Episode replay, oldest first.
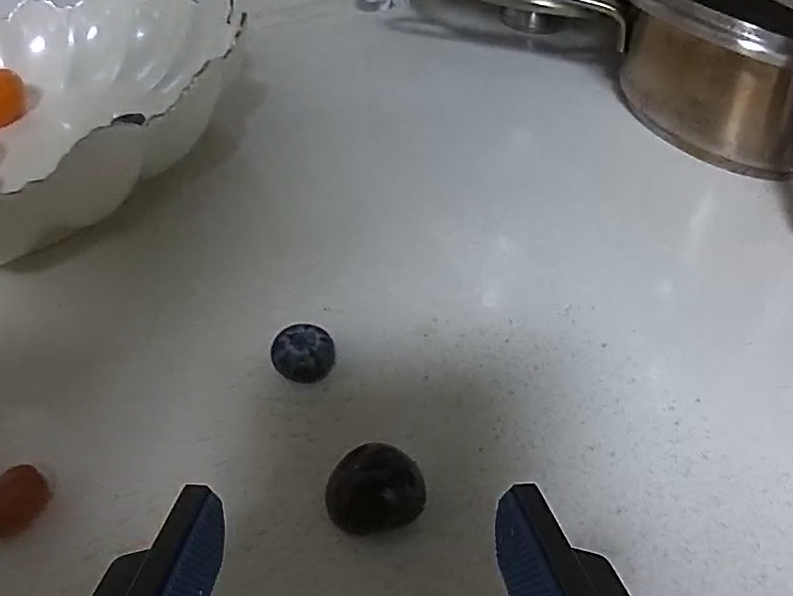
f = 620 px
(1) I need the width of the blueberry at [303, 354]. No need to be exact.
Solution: 1 in
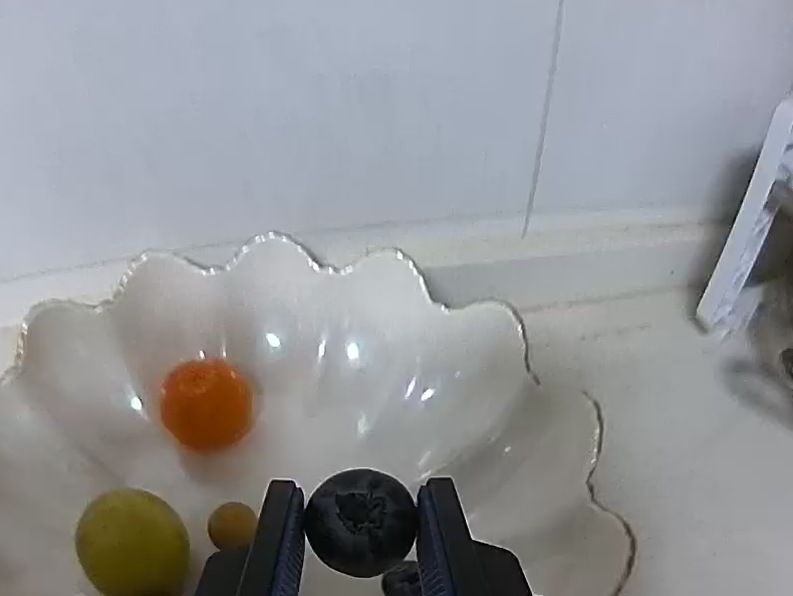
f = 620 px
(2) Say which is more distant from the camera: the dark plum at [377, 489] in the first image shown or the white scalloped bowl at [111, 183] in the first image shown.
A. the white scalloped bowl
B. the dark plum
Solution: A. the white scalloped bowl
